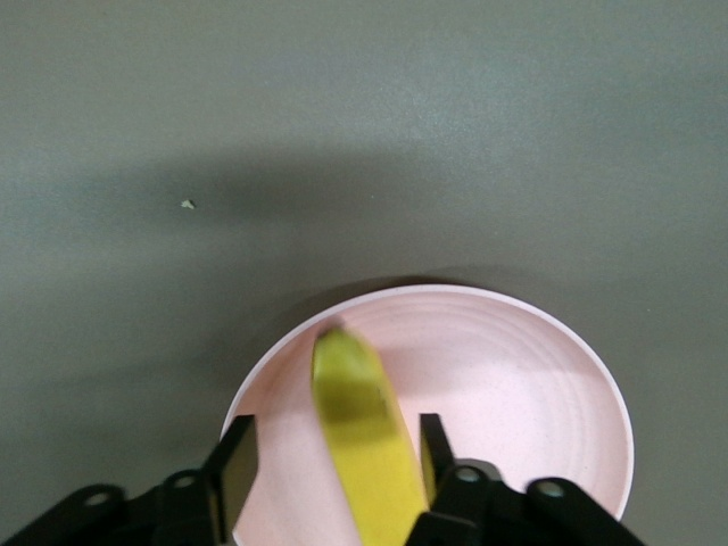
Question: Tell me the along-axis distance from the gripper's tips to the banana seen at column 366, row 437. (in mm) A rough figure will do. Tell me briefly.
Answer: Estimated 20 millimetres.

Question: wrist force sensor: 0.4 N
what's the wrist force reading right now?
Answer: 0.4 N

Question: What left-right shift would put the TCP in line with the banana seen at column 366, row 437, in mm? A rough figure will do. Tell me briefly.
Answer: Around 11 millimetres to the right.

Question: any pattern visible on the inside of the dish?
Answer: Yes, it has faint concentric rings.

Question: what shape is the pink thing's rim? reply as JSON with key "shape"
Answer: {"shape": "round"}

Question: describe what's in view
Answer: A yellow banana is between two black gripper fingers over a pink plate on a plain grey surface.

